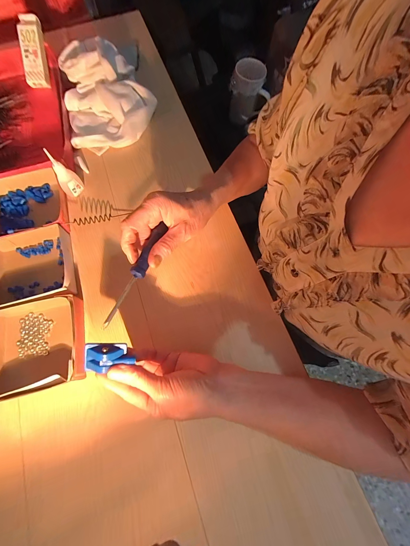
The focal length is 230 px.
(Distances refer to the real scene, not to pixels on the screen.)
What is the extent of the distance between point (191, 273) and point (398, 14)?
33.2 centimetres

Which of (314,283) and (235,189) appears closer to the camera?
(314,283)

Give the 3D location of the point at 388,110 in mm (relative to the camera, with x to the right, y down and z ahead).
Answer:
(140, -124, 177)

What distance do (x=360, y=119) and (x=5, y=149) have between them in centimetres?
59.7

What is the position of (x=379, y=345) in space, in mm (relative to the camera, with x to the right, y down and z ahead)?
(166, 69, 221)

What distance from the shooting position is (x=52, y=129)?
0.48 meters

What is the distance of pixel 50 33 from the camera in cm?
57.8

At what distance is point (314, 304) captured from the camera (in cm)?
26.2

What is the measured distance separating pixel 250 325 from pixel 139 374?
175mm

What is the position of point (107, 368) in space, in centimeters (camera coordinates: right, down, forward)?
(-10.7, 10.6, 25.6)

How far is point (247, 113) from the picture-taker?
727 millimetres

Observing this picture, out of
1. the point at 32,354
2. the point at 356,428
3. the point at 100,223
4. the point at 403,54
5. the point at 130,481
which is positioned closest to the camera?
the point at 403,54

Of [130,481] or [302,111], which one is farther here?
[130,481]

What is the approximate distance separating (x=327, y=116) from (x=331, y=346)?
0.24 m

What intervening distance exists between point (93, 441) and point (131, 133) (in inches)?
20.25

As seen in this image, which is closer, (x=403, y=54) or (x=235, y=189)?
(x=403, y=54)

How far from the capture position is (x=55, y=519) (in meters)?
0.27

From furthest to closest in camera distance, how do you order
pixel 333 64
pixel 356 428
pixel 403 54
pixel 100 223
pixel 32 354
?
pixel 100 223, pixel 32 354, pixel 356 428, pixel 333 64, pixel 403 54

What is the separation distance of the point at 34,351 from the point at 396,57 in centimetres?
50.6

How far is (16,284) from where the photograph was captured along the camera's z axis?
375 mm

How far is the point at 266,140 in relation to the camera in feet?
1.24

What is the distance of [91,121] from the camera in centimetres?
46.2

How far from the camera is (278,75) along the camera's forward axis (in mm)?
655
